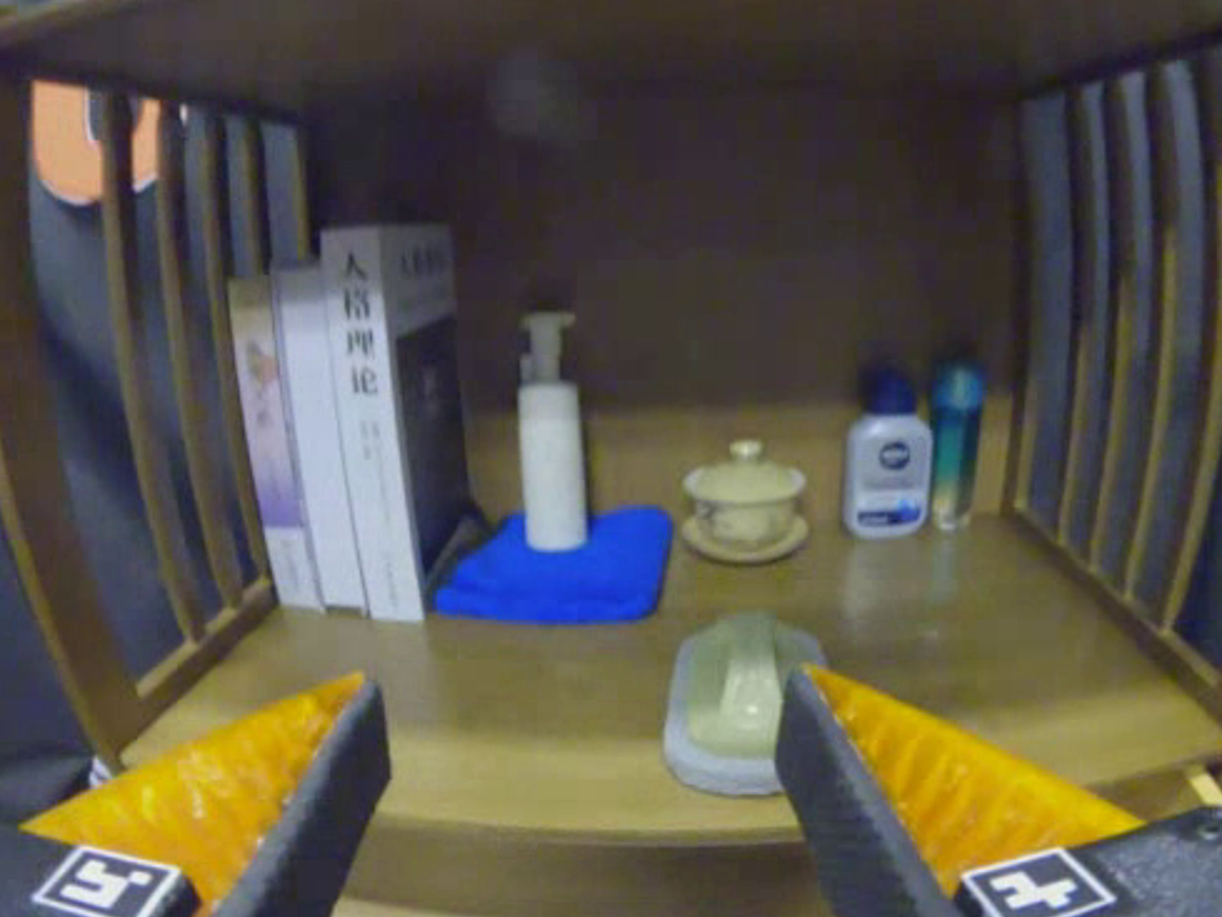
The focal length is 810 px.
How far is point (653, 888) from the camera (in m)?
0.287
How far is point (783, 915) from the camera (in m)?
0.279
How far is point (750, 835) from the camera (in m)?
0.263
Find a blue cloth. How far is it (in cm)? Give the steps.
Location: (516, 588)
Opposite edges: (454, 575), (666, 562)
Size in pixels = sqrt((666 - 454)**2 + (575 - 562)**2) = 212 px
Actual size ~ 13.3 cm
Distance = focal length * actual size / size in pixels = 810 * 13.3 / 212 = 50.8 cm
